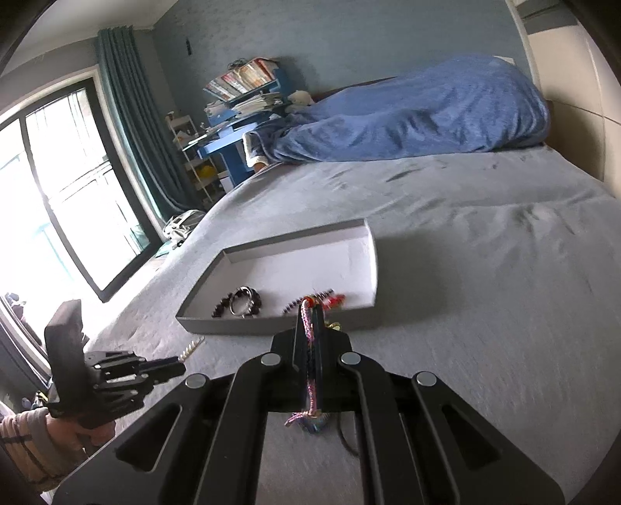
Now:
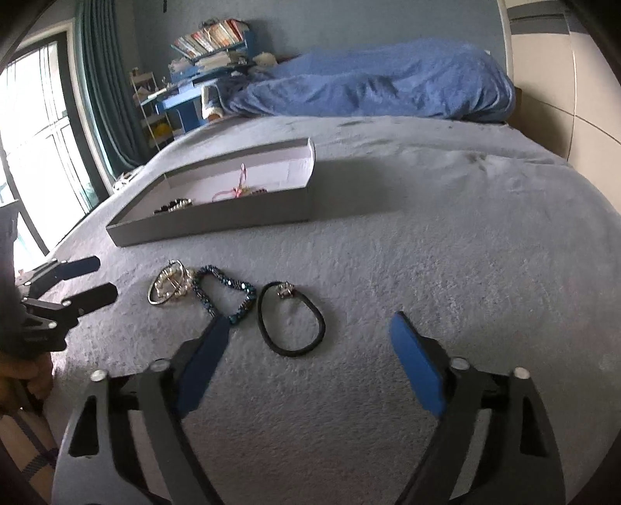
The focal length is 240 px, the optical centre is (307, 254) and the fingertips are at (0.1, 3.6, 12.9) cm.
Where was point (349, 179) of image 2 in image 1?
[408, 267]
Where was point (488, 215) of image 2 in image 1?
[539, 304]
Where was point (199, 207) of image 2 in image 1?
[273, 318]
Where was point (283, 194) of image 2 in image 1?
[352, 310]
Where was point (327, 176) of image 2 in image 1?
[388, 260]
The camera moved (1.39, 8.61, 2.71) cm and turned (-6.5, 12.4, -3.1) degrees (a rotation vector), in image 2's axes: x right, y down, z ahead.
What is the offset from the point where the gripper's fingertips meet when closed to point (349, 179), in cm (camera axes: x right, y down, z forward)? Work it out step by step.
Same point in image 1: (408, 267)
Lens distortion: too large to triangulate
Estimated depth ≈ 30.0 cm
Right of the camera ≈ 5.4 cm
Down from the camera ≈ -9.9 cm
From the fingertips = (right, down, depth) - fingertips = (5.4, -9.9, 30.0) - (0.1, 3.6, 12.9) = (5.3, -13.5, 17.1) cm
Would closing now pinch that exact spot? no
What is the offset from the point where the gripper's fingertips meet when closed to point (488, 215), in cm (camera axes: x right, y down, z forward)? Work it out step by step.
Same point in image 1: (539, 304)
Lens distortion: too large to triangulate
Estimated depth ≈ 20.1 cm
Right of the camera ≈ 19.5 cm
Down from the camera ≈ -4.3 cm
From the fingertips = (right, down, depth) - fingertips = (19.5, -4.3, 20.1) - (0.1, 3.6, 12.9) = (19.4, -7.9, 7.2) cm
Would closing now pinch that exact spot? no
